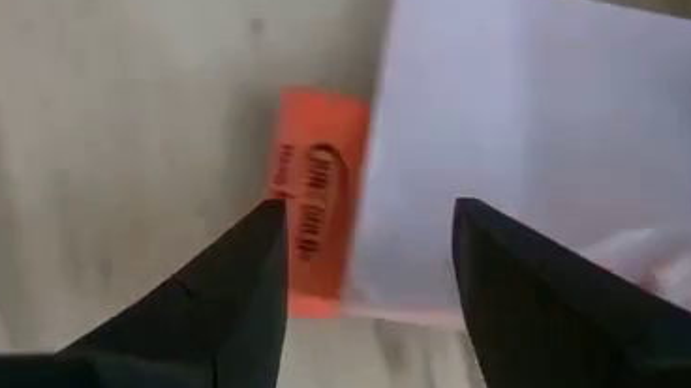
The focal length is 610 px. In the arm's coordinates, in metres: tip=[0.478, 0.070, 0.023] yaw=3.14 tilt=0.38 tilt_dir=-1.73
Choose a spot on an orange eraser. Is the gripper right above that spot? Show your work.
Orange eraser: pixel (323, 117)
Where the gripper would land: (369, 210)
Gap right in the picture ≈ -0.009 m
Gap up in the picture ≈ 0.019 m
Picture right, in the arm's axes = (cos(yaw), sin(yaw)) = (cos(3.14), sin(3.14)) = (-1.000, 0.002)
Picture up, in the arm's axes = (-sin(yaw), cos(yaw)) = (-0.002, -1.000)
Move = gap right × picture right + gap up × picture up = -0.009 × (-1.000, 0.002) + 0.019 × (-0.002, -1.000) = (0.009, -0.019) m
Target = tip + move = (0.478, 0.070) + (0.009, -0.019) = (0.487, 0.051) m
Length of the move = √(0.009² + (-0.019)²) = 0.021 m
Lined up (within 0.02 m)? 0.021 ≥ 0.02, so no
